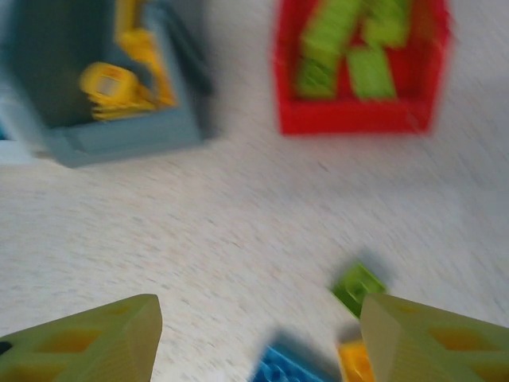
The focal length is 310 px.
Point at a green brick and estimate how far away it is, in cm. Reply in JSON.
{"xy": [358, 282], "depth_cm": 23.0}
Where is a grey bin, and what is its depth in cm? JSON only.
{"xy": [53, 37], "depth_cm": 30.3}
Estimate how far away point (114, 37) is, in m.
0.383
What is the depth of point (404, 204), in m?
0.256
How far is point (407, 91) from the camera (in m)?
0.266
